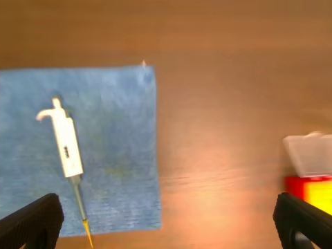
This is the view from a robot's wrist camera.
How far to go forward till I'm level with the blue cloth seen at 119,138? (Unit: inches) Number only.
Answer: 11.4
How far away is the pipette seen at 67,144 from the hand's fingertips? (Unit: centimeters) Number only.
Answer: 34.0
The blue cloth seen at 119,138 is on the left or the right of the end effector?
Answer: left
